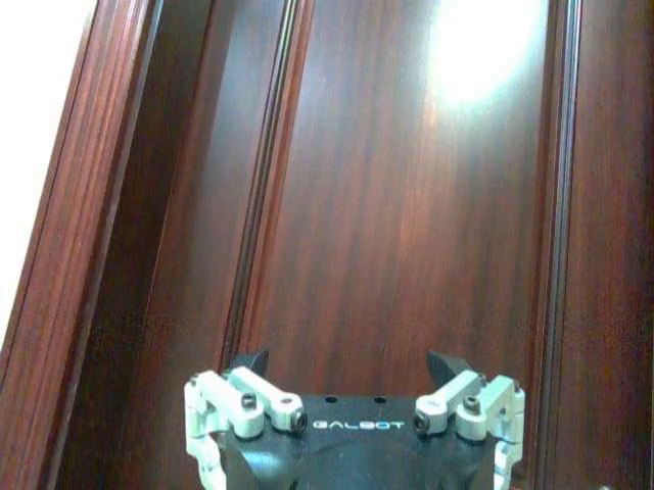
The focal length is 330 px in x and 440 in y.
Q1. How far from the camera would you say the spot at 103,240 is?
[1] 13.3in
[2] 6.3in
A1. 1

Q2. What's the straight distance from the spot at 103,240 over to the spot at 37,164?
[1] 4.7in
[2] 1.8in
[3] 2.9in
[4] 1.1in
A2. 1

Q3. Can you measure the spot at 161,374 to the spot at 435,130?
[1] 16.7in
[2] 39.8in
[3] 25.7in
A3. 1

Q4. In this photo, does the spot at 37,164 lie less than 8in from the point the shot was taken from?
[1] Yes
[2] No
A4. 2

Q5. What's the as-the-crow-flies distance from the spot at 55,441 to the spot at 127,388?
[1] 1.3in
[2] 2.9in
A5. 2

